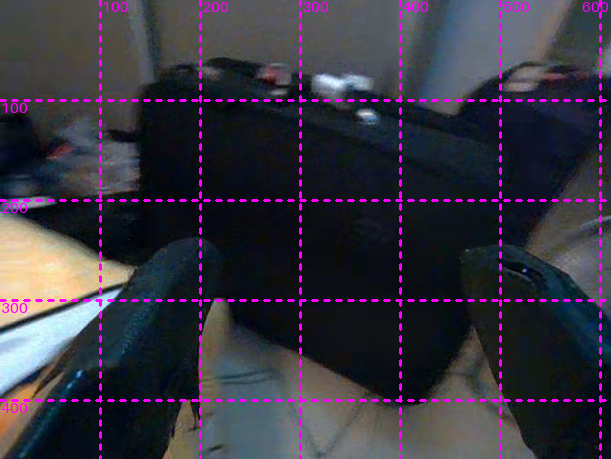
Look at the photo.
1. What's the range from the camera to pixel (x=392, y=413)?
86 cm
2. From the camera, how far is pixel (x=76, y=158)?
94 cm
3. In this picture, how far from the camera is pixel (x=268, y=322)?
87 cm
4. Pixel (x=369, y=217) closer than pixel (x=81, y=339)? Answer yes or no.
no
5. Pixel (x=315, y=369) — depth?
91 cm
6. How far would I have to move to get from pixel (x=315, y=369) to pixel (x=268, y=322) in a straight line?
16 cm
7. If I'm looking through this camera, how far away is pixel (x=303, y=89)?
69 cm
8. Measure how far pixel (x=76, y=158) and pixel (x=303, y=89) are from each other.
62 cm
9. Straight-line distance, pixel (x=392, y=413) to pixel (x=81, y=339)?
91 cm
